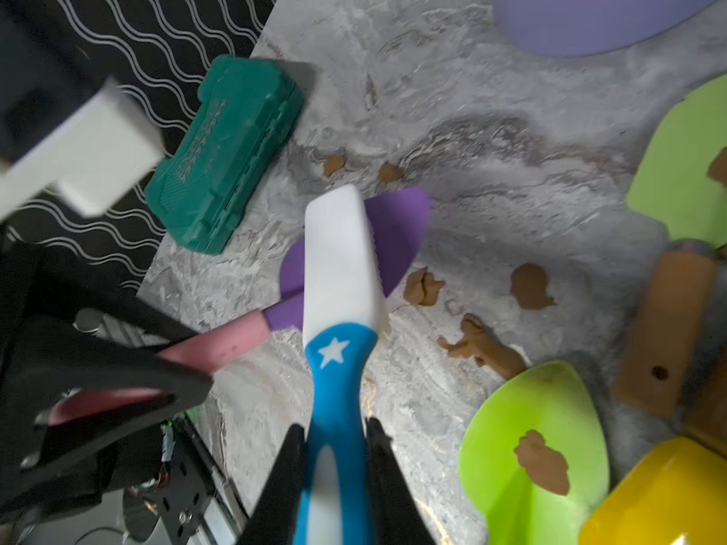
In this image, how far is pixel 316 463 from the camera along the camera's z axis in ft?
0.26

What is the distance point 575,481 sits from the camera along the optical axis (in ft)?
0.62

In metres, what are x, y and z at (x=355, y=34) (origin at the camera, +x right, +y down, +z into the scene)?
(-0.012, -0.277, 0.376)

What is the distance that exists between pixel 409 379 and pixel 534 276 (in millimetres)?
114

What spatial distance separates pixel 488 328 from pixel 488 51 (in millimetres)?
231

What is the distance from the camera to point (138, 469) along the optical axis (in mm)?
308

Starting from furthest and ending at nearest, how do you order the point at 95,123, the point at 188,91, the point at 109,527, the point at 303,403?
the point at 188,91, the point at 109,527, the point at 303,403, the point at 95,123

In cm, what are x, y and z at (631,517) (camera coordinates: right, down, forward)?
(13.6, 11.7, 17.3)

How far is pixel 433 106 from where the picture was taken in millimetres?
297

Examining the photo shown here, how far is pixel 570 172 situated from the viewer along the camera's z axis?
230 mm

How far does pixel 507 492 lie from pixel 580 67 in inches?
11.24

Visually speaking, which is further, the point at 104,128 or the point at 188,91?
the point at 188,91

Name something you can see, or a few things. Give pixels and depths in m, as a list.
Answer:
- brush (339,264): 0.136 m

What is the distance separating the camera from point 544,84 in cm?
25.4

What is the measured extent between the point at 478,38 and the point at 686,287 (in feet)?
0.81

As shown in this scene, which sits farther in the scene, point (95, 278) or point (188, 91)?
point (188, 91)

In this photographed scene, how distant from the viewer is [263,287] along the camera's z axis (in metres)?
0.34

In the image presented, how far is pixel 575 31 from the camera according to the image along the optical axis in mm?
224
